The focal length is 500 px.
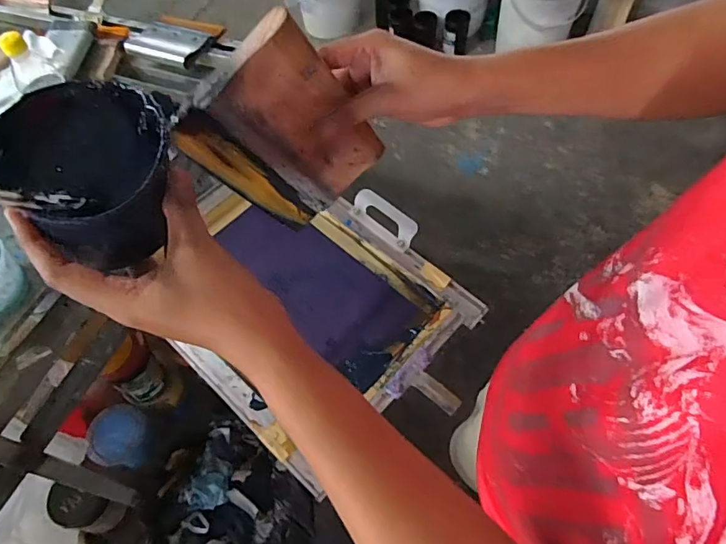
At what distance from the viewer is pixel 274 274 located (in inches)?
30.36

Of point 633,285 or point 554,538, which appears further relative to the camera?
point 554,538

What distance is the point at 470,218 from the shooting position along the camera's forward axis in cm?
165.5

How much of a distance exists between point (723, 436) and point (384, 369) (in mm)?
527

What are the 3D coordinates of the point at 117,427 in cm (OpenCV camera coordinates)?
(-53.2, 33.7, 102.6)

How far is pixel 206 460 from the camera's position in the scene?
0.974 metres

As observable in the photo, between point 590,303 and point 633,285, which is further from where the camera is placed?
point 590,303

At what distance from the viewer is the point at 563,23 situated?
68.21 inches

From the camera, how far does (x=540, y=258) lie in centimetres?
147.5

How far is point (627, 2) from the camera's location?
1806 millimetres

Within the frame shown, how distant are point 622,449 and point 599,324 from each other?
73 millimetres

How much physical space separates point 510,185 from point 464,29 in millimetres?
698

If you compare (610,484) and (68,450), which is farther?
(68,450)

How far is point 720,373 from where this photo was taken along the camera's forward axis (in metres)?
0.234

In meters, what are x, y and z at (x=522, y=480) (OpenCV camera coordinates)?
(0.108, 0.144, 0.354)

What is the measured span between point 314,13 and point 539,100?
178.3cm

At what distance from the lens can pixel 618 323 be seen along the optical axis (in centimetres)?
30.4

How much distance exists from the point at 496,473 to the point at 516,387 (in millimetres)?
68

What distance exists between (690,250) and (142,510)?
975 mm

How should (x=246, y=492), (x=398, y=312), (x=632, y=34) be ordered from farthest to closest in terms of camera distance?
(x=246, y=492) > (x=398, y=312) > (x=632, y=34)

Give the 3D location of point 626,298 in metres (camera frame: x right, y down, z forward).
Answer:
(0.152, 0.015, 0.304)

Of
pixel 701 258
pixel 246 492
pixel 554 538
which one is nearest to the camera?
pixel 701 258

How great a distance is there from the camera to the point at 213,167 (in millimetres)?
386
